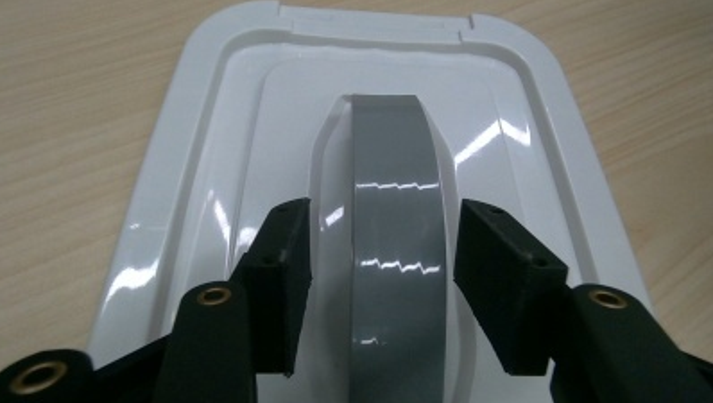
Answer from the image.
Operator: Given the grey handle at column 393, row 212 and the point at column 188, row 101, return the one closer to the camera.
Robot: Should be the grey handle at column 393, row 212.
